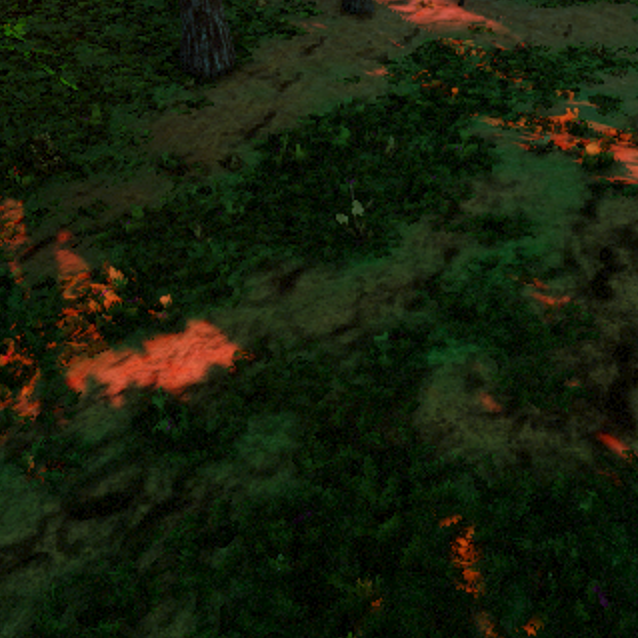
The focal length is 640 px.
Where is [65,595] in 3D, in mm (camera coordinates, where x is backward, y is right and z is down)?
(-5822, -2111, 2282)

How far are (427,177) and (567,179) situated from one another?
7.76ft

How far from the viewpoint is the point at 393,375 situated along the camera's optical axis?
7259 millimetres

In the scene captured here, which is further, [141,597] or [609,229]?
[609,229]

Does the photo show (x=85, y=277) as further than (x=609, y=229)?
Yes

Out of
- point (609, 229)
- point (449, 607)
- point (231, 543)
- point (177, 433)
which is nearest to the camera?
point (449, 607)

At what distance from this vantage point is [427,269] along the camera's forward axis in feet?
29.3

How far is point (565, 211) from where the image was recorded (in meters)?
9.62

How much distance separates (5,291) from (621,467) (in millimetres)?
8497

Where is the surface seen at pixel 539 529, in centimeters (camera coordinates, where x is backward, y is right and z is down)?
(-539, 184, 172)

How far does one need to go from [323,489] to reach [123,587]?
5.96 ft

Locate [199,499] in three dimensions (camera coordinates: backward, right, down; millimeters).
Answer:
(-6342, -1108, 1661)

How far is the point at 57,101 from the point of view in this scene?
13.5 meters

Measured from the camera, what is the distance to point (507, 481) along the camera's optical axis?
5841 millimetres

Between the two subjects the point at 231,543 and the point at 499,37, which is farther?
the point at 499,37

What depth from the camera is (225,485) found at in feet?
21.1

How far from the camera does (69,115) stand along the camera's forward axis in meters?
13.1

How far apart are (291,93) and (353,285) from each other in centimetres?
685

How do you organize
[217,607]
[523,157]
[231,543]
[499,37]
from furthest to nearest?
[499,37] → [523,157] → [231,543] → [217,607]

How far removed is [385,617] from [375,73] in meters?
12.8

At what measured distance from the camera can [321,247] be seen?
32.2 ft

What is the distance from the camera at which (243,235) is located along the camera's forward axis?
1040 cm

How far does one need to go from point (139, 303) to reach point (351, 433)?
404 centimetres
